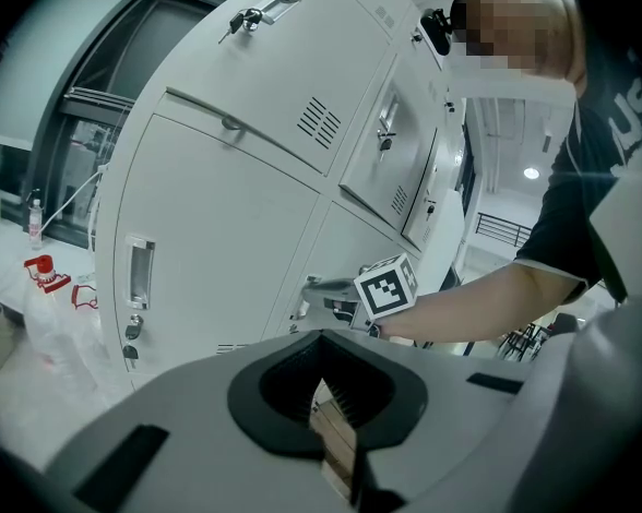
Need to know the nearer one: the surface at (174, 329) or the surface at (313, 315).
the surface at (174, 329)
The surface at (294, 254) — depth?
11.4 in
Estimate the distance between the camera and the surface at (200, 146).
6.0 in
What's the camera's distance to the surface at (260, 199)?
8.7 in
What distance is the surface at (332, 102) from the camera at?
8.6 in
